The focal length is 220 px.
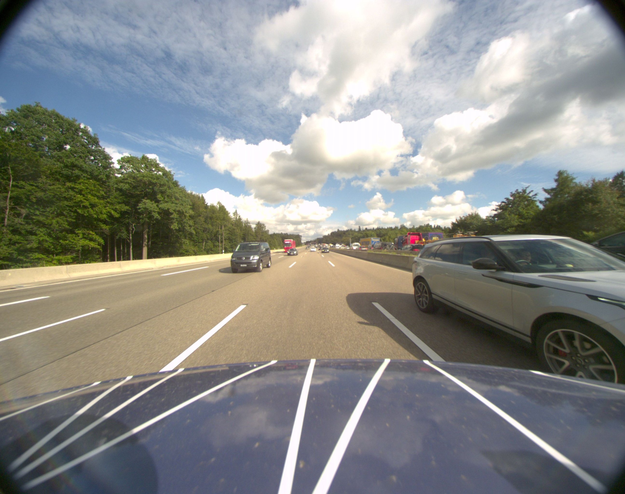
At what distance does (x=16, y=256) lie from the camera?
1065 inches

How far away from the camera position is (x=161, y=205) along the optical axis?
1676 inches

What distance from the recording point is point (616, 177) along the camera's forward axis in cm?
3529

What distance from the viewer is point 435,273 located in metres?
4.48

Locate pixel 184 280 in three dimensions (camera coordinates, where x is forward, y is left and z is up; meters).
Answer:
(12.05, 7.11, -1.72)

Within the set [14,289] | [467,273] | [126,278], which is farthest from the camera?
[126,278]

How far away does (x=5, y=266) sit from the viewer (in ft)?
88.8

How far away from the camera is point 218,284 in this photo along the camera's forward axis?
409 inches

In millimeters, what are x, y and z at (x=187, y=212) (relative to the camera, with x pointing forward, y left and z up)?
(44932, 25794, 7620)

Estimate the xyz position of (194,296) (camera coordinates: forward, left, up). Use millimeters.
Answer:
(7924, 4292, -1697)

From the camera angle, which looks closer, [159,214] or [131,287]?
[131,287]

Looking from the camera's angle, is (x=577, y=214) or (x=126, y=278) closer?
(x=126, y=278)

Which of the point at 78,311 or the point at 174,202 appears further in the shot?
the point at 174,202

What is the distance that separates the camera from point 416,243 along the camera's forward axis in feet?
119

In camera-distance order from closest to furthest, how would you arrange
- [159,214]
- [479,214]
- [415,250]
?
[415,250]
[159,214]
[479,214]

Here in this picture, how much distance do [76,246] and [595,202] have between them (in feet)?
244

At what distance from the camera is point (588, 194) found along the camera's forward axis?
97.9 feet

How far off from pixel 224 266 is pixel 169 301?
14.0m

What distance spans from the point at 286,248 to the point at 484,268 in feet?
212

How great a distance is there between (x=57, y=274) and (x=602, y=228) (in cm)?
5341

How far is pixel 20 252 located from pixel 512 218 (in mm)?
75192

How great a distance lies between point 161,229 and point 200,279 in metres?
61.3

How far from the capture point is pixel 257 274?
1379cm
